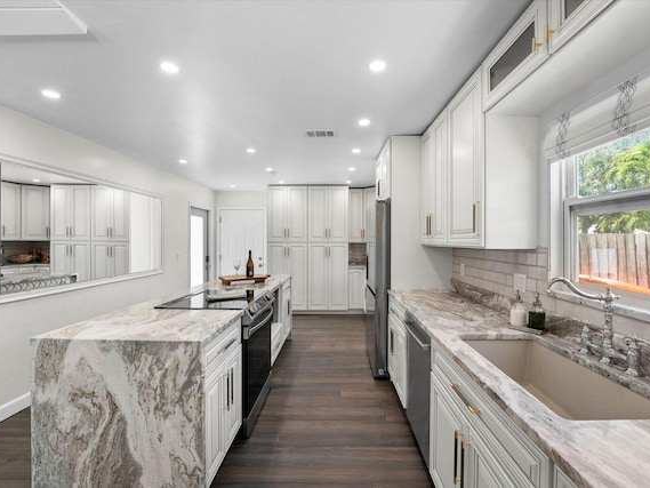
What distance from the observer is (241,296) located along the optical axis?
2.67 metres

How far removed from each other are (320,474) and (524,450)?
4.68 feet

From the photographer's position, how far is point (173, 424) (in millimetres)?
1587

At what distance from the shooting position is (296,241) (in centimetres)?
614

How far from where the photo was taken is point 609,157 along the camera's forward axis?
58.2 inches

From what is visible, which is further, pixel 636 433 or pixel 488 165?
pixel 488 165

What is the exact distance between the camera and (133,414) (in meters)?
1.60

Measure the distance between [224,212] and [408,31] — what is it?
5.71m

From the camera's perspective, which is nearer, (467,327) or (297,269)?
(467,327)

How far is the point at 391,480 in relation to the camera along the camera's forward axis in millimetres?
1850

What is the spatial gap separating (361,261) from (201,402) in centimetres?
488

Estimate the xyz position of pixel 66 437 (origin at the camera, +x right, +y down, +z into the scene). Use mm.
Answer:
(-1271, 952, 1608)

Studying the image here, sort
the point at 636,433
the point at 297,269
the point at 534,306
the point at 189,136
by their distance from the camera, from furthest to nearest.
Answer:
1. the point at 297,269
2. the point at 189,136
3. the point at 534,306
4. the point at 636,433

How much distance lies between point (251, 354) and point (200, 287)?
1225 mm

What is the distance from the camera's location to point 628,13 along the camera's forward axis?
98 cm

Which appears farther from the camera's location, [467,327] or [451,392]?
[467,327]

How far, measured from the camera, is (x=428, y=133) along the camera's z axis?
9.41 feet

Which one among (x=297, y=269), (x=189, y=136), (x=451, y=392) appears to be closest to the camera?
(x=451, y=392)

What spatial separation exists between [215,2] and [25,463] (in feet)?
9.53

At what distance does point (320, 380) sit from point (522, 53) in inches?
118

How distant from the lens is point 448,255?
125 inches

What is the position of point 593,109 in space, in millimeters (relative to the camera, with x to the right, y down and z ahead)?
(1230, -617, 1426)

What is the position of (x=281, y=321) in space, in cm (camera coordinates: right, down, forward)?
(-52, 94, 387)
